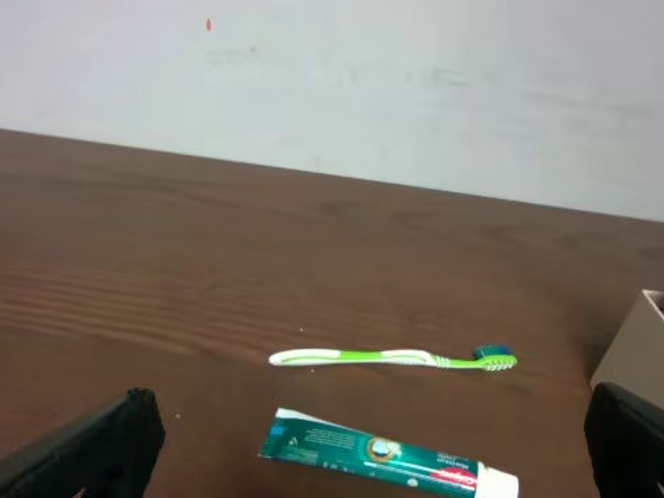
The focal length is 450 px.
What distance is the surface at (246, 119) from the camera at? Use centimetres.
Around 58.5 cm.
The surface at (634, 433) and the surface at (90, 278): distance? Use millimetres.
Around 400 mm.
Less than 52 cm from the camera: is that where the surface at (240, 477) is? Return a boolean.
True
